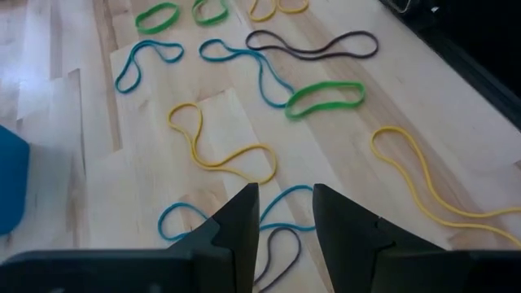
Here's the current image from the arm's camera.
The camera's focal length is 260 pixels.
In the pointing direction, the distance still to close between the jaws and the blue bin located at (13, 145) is 16.4 cm.
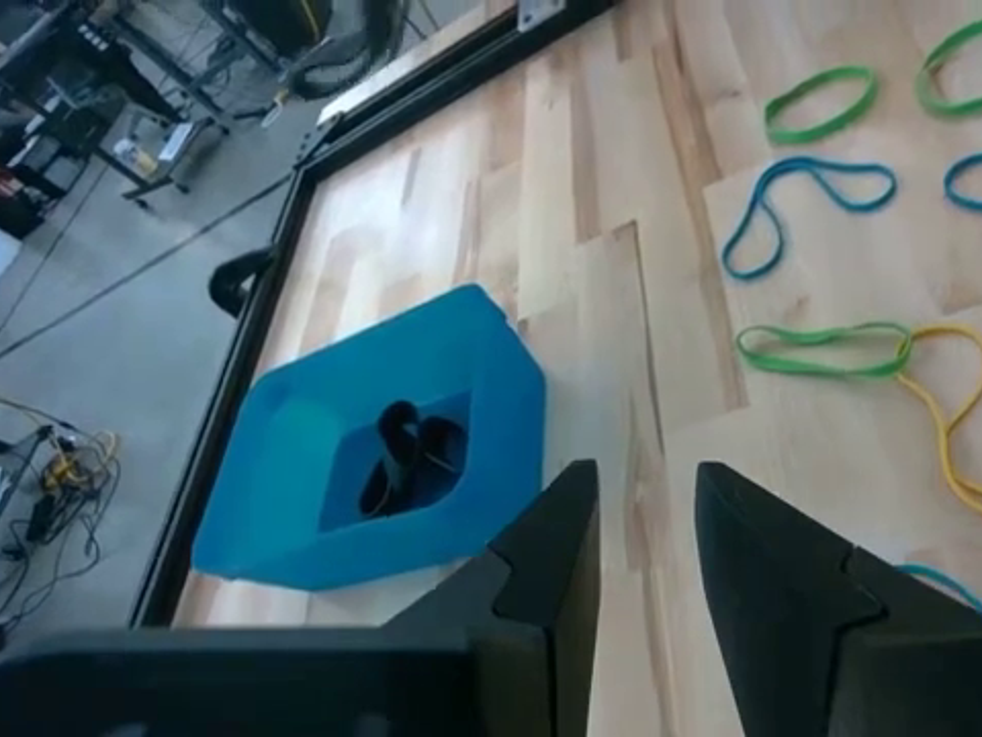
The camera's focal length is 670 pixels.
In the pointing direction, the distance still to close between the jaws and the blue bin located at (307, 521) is 25.7 cm.
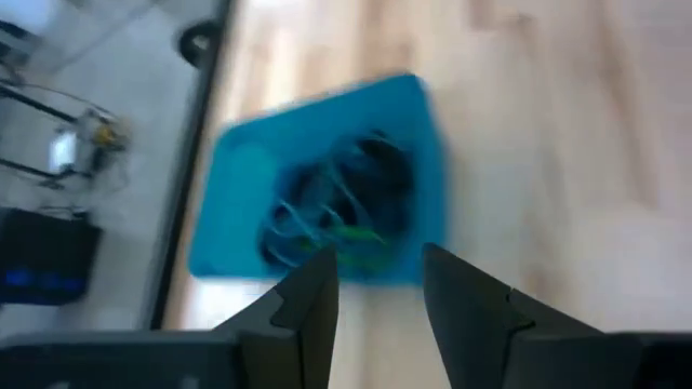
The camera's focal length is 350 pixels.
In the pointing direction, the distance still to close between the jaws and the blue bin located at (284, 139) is 19.6 cm.
